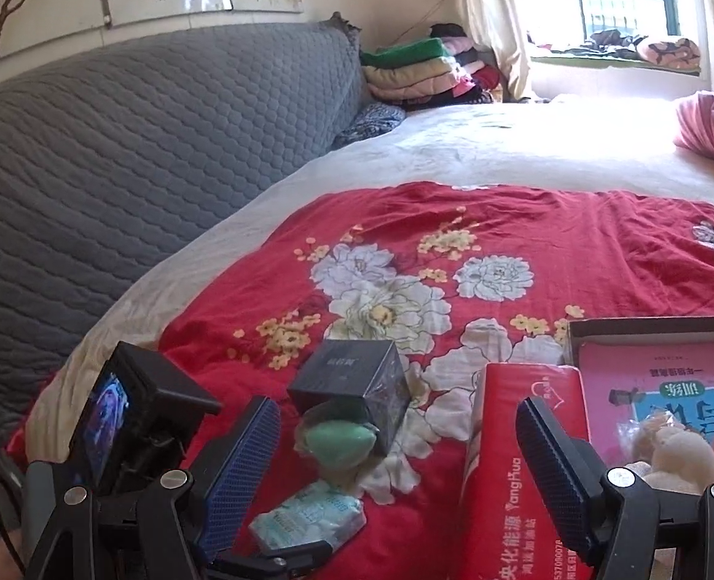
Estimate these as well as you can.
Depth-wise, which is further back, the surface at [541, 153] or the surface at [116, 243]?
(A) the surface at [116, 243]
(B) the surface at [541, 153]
B
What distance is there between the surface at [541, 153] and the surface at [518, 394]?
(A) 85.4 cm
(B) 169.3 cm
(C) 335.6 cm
A
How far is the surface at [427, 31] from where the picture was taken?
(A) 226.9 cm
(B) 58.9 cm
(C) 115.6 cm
A
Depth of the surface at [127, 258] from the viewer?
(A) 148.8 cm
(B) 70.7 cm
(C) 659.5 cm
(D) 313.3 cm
B
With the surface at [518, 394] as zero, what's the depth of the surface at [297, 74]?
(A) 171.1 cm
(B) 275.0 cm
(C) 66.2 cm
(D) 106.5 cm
D
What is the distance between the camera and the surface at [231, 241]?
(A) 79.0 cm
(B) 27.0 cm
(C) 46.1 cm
A
